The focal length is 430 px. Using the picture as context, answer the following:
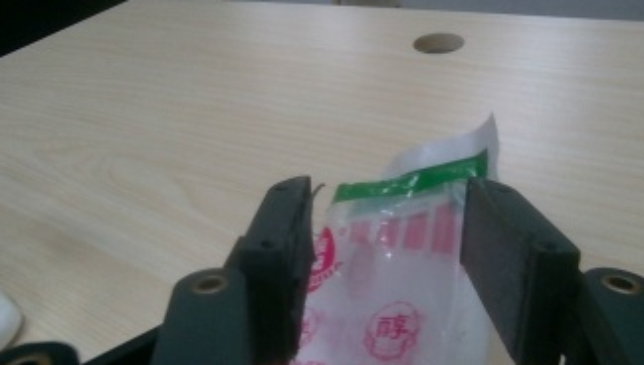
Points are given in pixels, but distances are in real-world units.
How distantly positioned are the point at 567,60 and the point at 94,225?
0.39 meters

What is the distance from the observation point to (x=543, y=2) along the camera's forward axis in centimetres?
143.3

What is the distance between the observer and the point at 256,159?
32.1 cm

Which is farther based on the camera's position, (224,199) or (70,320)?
(224,199)

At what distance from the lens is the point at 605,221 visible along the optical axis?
0.22 meters

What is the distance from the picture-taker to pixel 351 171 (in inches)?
11.49

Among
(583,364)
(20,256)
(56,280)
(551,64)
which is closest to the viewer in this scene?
(583,364)

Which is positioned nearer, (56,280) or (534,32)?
(56,280)

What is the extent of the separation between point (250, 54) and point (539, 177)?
0.33m

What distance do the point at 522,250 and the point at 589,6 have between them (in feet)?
5.45

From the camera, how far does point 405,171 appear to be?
186mm

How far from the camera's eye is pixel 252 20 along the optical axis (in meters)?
0.55

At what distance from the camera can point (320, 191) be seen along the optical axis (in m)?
0.28

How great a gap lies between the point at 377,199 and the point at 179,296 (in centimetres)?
12.4

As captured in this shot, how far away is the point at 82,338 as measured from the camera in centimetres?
22.9

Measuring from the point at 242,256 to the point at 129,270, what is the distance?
0.21 metres

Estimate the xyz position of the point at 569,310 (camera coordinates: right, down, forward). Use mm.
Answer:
(41, 21, 68)

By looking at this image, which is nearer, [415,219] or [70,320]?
[415,219]

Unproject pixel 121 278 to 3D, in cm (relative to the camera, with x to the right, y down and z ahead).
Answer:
(-11.5, 5.5, 25.5)

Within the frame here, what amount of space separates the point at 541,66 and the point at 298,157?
22.3 cm

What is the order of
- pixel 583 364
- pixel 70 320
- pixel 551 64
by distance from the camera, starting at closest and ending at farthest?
pixel 583 364
pixel 70 320
pixel 551 64

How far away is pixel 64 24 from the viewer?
1.05 metres

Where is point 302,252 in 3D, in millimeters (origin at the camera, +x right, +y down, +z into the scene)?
(-4, 14, 85)
